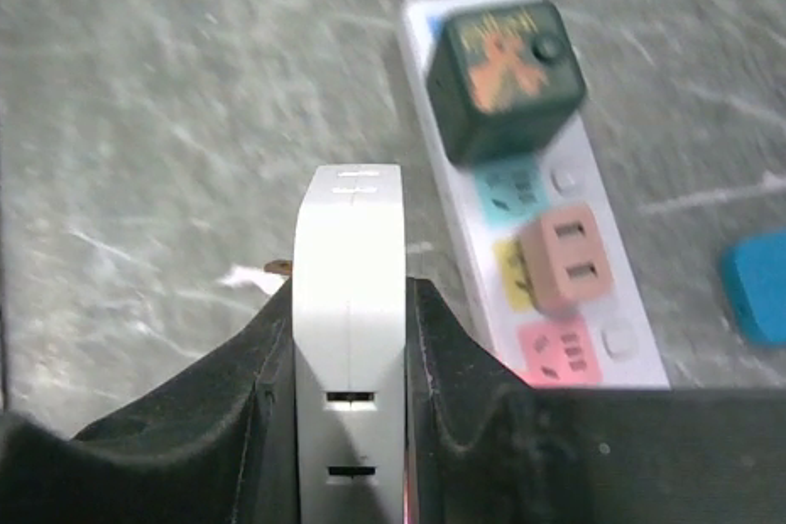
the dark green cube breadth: 7.0 centimetres
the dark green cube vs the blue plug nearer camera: the dark green cube
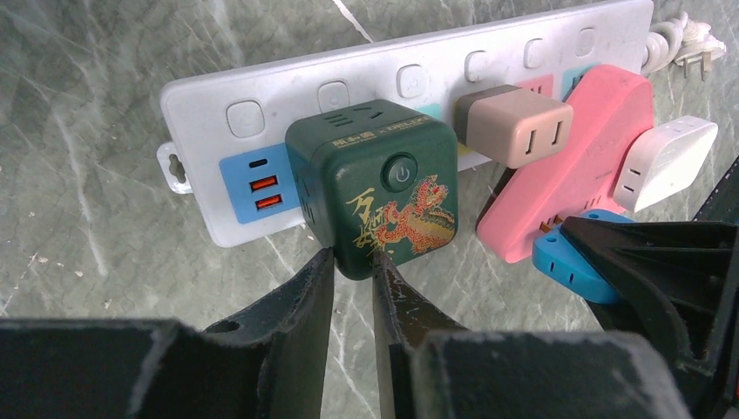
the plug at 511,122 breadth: 5.9 centimetres
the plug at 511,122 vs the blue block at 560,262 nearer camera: the plug
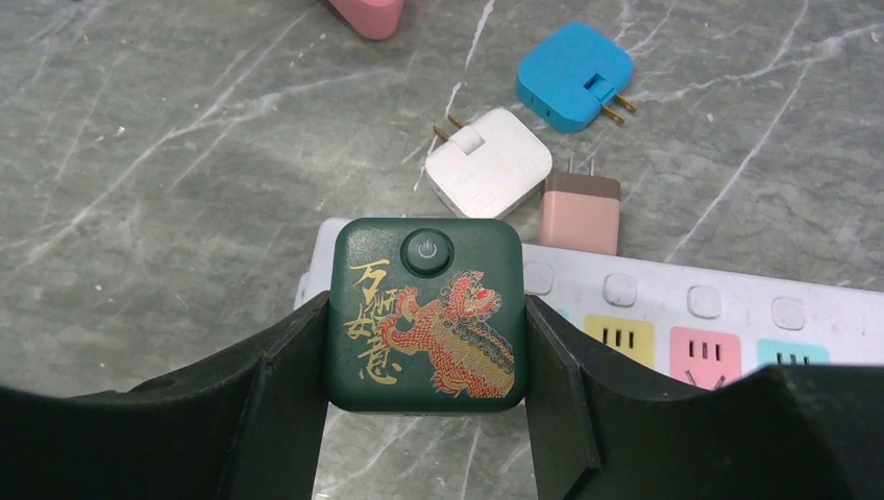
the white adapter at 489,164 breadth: 6.7 centimetres
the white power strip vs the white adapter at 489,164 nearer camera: the white power strip
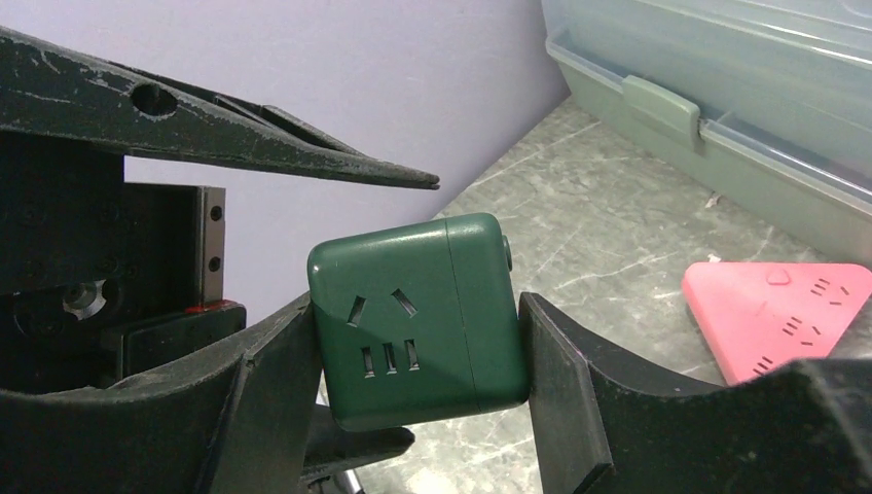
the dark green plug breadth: 5.5 centimetres
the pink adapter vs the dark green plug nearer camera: the dark green plug
